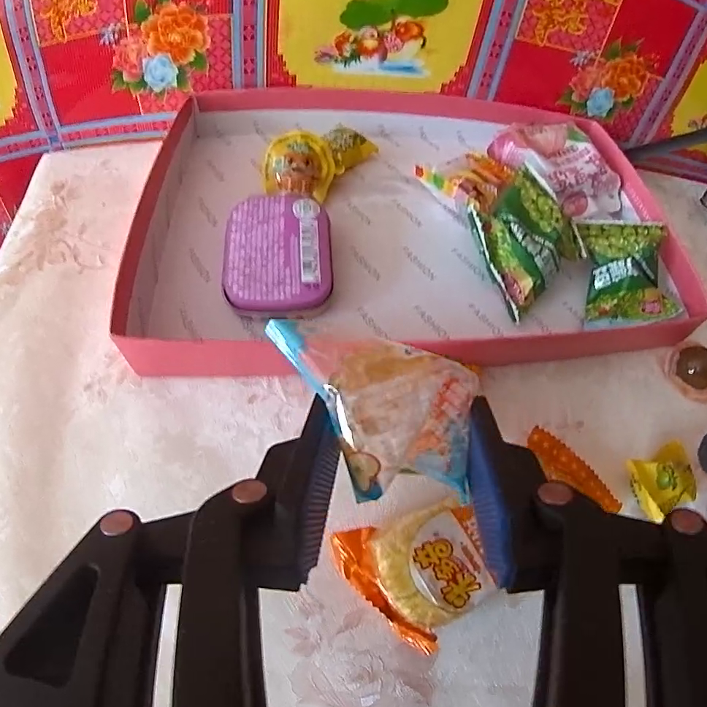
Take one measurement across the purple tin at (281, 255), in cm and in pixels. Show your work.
Physical size ≈ 4.7 cm
Edge pixels: (223, 255), (331, 255)
Size in pixels = 331 − 223 = 108 px
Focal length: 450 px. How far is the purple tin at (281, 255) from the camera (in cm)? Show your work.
Depth = focal length × physical size ÷ size in pixels = 450 × 4.7 ÷ 108 = 19.6 cm
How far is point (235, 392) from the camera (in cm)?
16.7
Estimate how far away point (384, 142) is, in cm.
27.5
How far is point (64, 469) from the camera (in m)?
0.13
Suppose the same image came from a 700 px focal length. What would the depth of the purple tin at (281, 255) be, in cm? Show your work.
Depth = focal length × physical size ÷ size in pixels = 700 × 4.7 ÷ 108 = 30.5 cm
